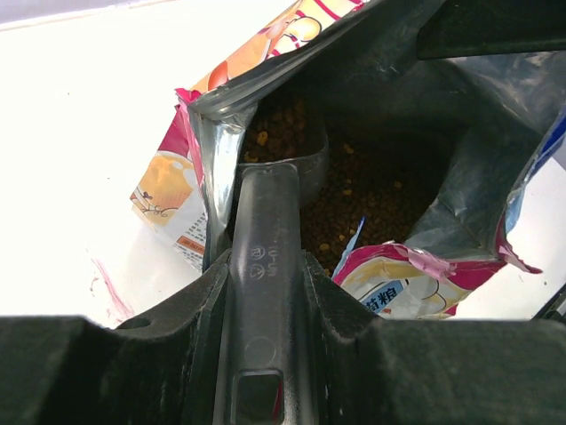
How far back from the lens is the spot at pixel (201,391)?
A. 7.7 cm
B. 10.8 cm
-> A. 7.7 cm
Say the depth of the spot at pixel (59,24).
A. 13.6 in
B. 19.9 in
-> B. 19.9 in
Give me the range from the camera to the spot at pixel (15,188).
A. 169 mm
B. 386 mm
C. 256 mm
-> B. 386 mm
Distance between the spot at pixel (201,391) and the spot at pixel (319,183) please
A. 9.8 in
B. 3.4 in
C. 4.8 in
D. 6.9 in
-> C. 4.8 in
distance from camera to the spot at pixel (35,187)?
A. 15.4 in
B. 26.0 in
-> A. 15.4 in
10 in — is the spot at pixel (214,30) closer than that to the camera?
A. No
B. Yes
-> A. No
